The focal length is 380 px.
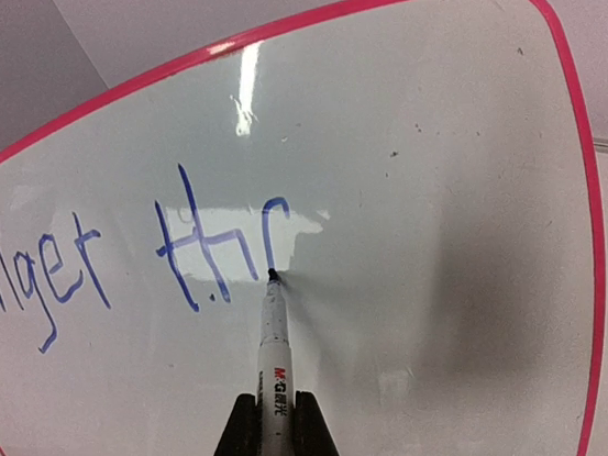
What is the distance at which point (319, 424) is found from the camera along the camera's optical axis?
3.13 inches

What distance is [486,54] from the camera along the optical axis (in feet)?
0.36

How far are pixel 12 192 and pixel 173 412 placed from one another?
0.14 metres

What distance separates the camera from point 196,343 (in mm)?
150

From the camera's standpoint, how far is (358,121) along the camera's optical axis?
0.12 meters

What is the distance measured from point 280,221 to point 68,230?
0.10 metres

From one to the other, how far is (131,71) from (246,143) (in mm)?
678

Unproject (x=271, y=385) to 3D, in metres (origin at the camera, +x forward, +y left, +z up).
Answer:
(0.093, 0.008, -0.041)

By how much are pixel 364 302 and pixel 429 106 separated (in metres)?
0.07

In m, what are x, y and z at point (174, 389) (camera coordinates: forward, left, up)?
(0.157, 0.059, -0.075)

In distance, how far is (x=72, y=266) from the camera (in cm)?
15.3

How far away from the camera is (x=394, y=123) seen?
0.12m

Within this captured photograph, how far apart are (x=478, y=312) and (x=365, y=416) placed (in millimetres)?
64

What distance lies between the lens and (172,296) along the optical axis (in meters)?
0.15

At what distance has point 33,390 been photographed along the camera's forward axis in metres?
0.18

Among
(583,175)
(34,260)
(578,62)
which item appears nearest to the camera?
(583,175)

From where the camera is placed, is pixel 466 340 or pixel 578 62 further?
pixel 578 62

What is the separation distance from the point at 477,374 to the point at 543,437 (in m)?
0.06

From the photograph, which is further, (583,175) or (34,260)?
(34,260)

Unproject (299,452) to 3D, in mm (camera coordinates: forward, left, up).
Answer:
(73, 0, -49)

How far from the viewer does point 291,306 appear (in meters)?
0.14

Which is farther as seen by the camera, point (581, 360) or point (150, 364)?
point (150, 364)

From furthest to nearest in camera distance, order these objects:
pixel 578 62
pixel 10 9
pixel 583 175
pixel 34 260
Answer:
pixel 10 9 > pixel 578 62 > pixel 34 260 > pixel 583 175
